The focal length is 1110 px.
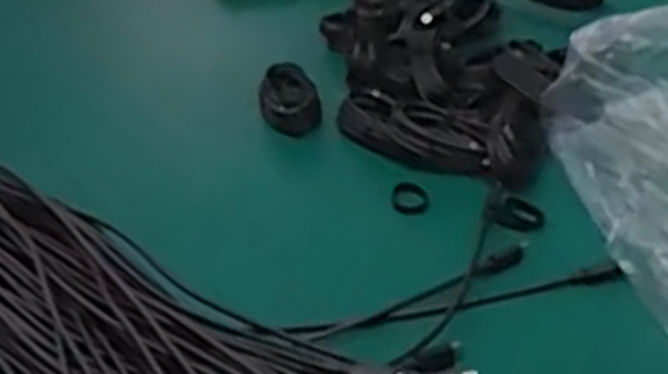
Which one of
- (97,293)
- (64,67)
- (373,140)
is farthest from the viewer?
(64,67)

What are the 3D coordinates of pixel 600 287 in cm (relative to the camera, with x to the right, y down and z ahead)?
(14.5, 5.5, 60.3)

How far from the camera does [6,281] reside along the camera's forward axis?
1.838 feet

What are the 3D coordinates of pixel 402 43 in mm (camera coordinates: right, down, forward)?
(50, -103, 795)

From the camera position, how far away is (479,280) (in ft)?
1.988

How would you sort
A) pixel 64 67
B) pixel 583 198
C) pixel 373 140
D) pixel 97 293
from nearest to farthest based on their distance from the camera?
pixel 97 293 < pixel 583 198 < pixel 373 140 < pixel 64 67

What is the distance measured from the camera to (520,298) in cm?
59.2

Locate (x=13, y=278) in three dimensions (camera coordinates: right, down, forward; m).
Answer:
(-0.162, 0.046, 0.564)

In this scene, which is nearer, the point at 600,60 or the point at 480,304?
the point at 480,304

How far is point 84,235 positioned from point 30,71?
1.560 feet

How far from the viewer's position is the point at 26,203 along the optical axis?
63.8cm

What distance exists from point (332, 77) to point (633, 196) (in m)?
0.275

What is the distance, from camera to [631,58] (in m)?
0.655

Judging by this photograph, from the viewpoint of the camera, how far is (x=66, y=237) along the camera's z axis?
23.75 inches

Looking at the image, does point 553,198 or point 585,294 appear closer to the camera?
point 585,294

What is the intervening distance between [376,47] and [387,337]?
275 mm

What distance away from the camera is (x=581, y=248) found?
63.1cm

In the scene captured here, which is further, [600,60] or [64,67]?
[64,67]

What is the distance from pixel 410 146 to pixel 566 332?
0.579ft

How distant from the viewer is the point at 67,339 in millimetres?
519

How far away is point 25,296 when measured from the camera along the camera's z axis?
55.1 centimetres

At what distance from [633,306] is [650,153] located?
9.0 centimetres
